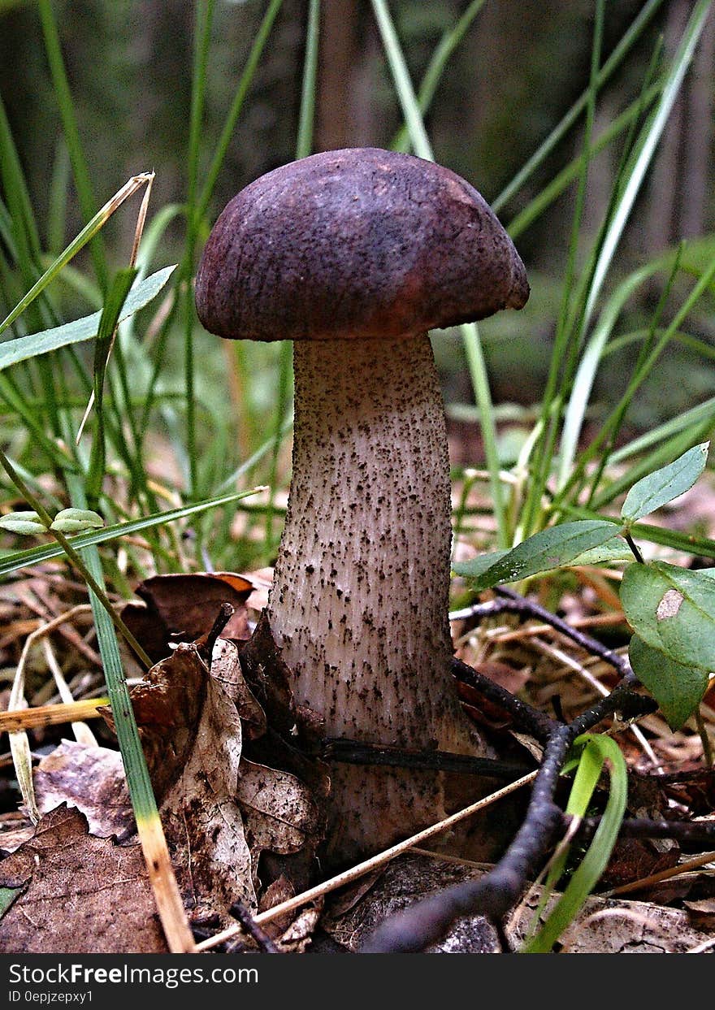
Q: distance camera the dry grass blade at x=366, y=865
A: 21.9 centimetres
Q: The dry grass blade at x=366, y=865: how wide?
A: 0.2 centimetres
Q: The mushroom cap at x=357, y=250 length?
A: 5.4 centimetres
Q: Let me know whether the curled dry leaf at x=216, y=780 exceeds 1 centimetre in width. Reply YES or NO.
A: YES
Q: How far should the jaws open to grab the mushroom stem at x=370, y=574?
A: 3.2 centimetres
Q: Whats the length of the mushroom at x=362, y=445
A: 13.1 centimetres
